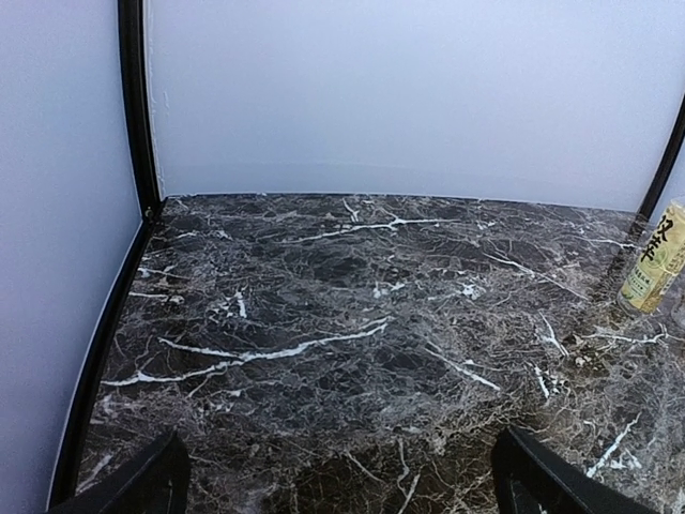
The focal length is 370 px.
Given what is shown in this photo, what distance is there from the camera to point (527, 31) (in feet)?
1.587

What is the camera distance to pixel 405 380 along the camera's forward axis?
0.314 m

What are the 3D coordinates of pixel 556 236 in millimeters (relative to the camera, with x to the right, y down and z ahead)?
(390, -39, 563)

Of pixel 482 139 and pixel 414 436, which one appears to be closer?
pixel 414 436

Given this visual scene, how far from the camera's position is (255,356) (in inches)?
12.71

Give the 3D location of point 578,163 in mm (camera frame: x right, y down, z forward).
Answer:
(531, -205, 657)

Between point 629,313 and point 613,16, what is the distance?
1.868 feet

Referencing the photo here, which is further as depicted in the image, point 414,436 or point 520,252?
point 520,252

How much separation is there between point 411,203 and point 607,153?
0.522 metres

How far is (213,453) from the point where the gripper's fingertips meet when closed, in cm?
20.0

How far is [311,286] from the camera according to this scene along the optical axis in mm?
406

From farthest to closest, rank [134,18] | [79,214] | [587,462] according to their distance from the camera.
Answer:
[134,18], [79,214], [587,462]

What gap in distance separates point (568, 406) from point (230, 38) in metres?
0.617

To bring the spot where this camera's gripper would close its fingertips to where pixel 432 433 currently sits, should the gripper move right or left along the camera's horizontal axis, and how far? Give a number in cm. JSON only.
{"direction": "right", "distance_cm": 7.9}

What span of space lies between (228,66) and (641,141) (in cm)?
92.2

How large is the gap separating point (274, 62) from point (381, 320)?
1.277 feet

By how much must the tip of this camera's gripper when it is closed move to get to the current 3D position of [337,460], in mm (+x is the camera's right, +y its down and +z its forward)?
(1, 99, 156)

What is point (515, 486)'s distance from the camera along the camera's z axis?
76mm

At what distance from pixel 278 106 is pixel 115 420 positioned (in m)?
0.466

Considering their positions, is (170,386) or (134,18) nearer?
(170,386)

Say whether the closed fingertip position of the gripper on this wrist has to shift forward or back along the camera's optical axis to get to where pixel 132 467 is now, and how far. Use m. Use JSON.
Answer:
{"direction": "back", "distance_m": 0.024}

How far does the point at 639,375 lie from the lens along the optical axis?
0.320 metres

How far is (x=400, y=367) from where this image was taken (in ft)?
1.072

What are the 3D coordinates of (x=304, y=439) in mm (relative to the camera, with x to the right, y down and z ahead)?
(-23, 140, 261)

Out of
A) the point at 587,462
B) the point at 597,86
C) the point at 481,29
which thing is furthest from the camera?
the point at 597,86

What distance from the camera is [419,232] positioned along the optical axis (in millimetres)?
518

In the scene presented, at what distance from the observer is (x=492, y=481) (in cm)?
23.5
